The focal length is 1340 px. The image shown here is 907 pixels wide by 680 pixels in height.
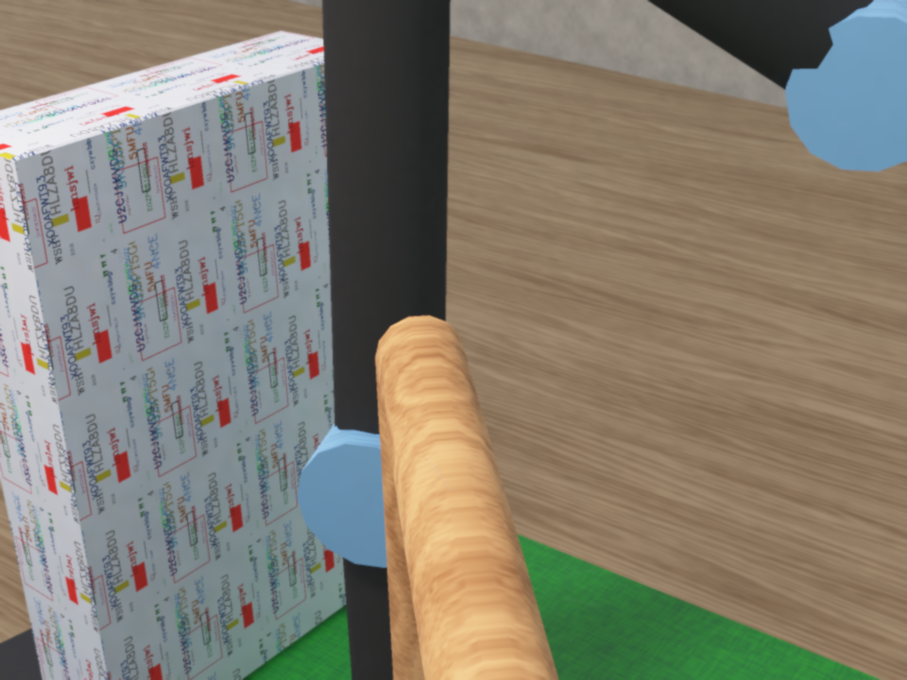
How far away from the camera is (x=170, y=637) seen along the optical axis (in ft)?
2.075

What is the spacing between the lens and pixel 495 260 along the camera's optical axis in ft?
8.984

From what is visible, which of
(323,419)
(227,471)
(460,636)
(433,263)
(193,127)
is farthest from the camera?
(323,419)

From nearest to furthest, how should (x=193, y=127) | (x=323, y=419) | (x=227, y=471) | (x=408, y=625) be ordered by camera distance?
(x=408, y=625) < (x=193, y=127) < (x=227, y=471) < (x=323, y=419)

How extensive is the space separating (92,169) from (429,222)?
144mm

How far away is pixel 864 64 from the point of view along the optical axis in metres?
0.465

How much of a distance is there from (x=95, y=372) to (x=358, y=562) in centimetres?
13.6

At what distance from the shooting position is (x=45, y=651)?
640mm

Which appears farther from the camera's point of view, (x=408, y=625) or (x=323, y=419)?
(x=323, y=419)

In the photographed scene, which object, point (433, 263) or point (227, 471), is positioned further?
point (227, 471)

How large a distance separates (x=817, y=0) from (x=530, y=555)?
1.335 ft

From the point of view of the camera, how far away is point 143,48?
4.338 m

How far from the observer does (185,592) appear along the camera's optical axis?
2.074 ft

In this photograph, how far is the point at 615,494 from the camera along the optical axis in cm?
196.1

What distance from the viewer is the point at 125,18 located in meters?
4.722

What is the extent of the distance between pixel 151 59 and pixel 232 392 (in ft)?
12.458

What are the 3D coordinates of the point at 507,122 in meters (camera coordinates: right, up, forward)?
(0.144, 0.578, 3.555)

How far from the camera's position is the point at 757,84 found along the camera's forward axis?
3.646 meters

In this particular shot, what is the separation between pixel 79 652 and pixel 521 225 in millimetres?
2344

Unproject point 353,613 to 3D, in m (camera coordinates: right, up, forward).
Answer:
(-0.041, -0.114, 0.557)

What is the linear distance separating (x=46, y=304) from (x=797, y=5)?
0.992ft

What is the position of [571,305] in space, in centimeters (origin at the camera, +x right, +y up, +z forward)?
(22.3, 6.5, 253.8)

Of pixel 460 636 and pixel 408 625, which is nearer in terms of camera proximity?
pixel 460 636
